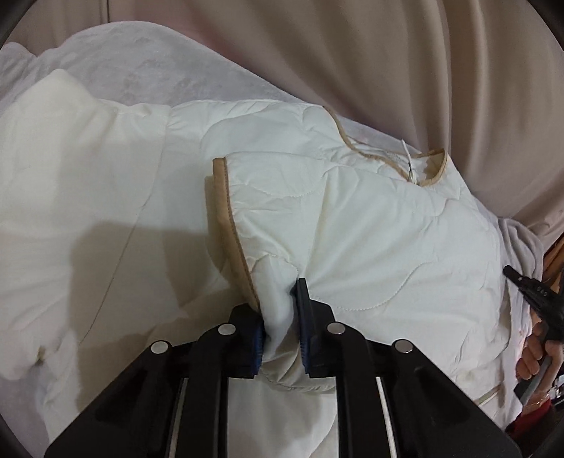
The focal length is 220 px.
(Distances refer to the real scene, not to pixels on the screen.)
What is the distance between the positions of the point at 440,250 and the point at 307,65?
24.9cm

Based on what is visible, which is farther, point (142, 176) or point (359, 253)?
point (359, 253)

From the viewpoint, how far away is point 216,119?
188 mm

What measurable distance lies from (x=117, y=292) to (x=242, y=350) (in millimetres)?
97

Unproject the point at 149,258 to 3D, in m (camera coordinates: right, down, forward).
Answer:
(-0.086, 0.019, 0.126)

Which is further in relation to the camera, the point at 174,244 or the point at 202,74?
the point at 202,74

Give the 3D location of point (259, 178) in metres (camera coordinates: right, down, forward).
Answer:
(-0.017, -0.038, 0.168)

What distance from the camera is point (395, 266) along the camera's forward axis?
179 millimetres

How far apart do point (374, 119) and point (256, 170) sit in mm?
198

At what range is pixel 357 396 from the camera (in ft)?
0.154

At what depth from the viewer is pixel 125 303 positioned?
0.353 ft

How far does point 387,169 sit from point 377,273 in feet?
0.404

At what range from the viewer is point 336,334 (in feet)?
0.240

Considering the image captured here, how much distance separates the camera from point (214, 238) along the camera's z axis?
145mm

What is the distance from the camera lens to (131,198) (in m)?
0.136

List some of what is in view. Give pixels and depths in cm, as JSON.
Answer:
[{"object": "cream quilted jacket", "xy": [372, 225], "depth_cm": 17.9}]

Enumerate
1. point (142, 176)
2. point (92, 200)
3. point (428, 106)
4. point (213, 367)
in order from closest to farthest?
point (213, 367), point (92, 200), point (142, 176), point (428, 106)

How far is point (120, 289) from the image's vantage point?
11.0 centimetres
